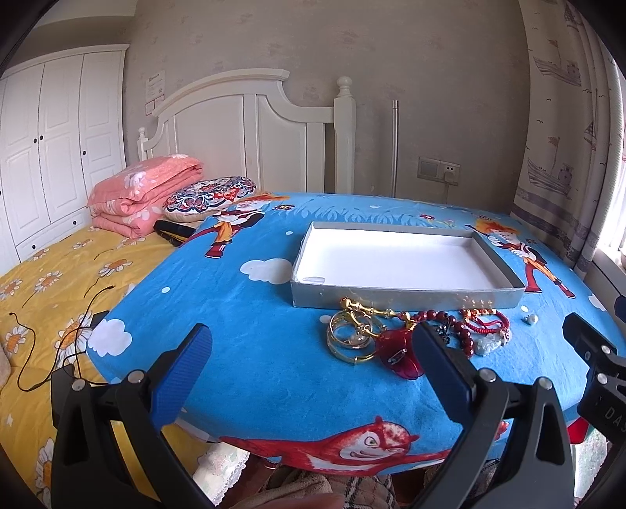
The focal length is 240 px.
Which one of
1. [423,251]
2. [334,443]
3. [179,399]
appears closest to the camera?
[179,399]

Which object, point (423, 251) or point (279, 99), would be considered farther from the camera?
point (279, 99)

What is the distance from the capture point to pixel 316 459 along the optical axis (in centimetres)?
13.6

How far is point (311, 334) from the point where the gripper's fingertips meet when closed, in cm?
10.2

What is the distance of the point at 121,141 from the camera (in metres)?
1.436

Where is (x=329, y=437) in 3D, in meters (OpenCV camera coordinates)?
(0.012, 0.128, 0.138)

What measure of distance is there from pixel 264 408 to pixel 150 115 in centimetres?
195.9

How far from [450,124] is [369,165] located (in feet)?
1.271

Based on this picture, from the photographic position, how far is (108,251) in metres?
0.761

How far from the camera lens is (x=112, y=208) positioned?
2.773 feet

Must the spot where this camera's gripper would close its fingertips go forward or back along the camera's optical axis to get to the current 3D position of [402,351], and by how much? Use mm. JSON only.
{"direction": "forward", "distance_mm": 36}

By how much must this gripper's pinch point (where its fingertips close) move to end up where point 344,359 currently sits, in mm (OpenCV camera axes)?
(28, 52, 63)

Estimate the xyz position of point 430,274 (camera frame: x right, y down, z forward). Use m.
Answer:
(0.162, 0.022, 0.302)

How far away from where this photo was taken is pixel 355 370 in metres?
0.186

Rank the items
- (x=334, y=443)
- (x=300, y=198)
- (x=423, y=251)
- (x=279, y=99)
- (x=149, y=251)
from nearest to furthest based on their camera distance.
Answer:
(x=334, y=443)
(x=423, y=251)
(x=300, y=198)
(x=149, y=251)
(x=279, y=99)

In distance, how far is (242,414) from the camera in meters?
0.150

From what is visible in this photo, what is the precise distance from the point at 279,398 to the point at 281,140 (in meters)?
1.022

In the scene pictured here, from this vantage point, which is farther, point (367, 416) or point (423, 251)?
point (423, 251)

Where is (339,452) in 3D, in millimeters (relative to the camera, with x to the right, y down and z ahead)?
(19, 140, 132)

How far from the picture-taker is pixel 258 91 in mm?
886

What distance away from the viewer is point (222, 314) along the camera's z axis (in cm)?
24.7

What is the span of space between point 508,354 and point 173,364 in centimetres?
27.9

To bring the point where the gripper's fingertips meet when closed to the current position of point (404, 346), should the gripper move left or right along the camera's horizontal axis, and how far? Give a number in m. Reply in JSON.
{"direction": "right", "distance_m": 0.072}

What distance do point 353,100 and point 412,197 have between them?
18.06 inches

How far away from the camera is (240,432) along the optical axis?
5.63 inches

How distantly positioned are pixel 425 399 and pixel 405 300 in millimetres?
108

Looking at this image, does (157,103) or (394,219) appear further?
(157,103)
